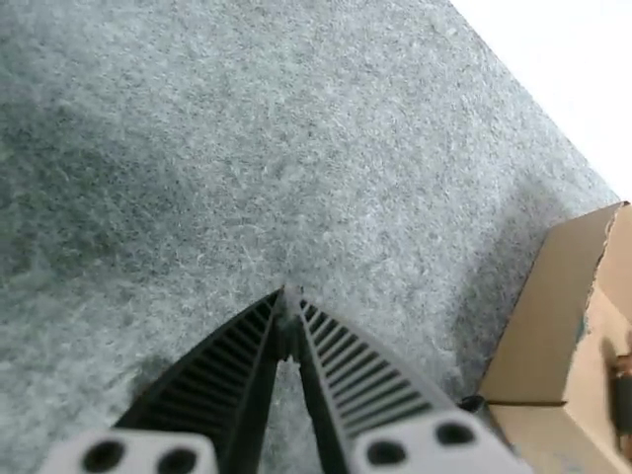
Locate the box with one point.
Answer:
(554, 345)

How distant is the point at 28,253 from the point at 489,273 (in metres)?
0.234

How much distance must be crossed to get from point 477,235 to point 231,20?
18.5 cm

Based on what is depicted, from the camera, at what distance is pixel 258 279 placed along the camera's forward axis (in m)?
0.193

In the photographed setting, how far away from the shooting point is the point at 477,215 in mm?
279

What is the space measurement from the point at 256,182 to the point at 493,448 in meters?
0.159

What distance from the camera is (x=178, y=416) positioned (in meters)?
0.081

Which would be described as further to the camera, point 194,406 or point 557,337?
point 557,337

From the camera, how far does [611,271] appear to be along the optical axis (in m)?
0.306

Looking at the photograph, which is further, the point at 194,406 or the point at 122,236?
the point at 122,236

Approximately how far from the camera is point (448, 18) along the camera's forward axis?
1.096 feet

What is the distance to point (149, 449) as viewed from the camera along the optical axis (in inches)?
2.70

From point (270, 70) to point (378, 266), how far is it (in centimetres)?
11.6

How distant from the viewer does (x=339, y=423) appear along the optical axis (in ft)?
0.262

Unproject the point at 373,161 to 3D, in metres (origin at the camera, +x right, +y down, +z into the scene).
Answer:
(0.033, -0.042, 0.250)

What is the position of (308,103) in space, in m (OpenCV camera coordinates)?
(-0.004, -0.072, 0.239)

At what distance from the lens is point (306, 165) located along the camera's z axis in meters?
0.225

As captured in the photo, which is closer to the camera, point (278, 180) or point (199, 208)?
point (199, 208)
